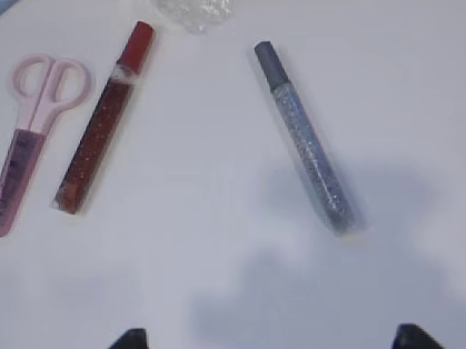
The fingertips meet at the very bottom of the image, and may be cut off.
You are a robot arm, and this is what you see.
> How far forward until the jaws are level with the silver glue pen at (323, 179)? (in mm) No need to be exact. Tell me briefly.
190 mm in the pointing direction.
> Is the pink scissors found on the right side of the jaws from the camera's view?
Nope
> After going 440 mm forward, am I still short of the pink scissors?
Nope
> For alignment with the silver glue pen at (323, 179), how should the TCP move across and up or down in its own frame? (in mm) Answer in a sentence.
It's 35 mm to the right and 29 mm down.
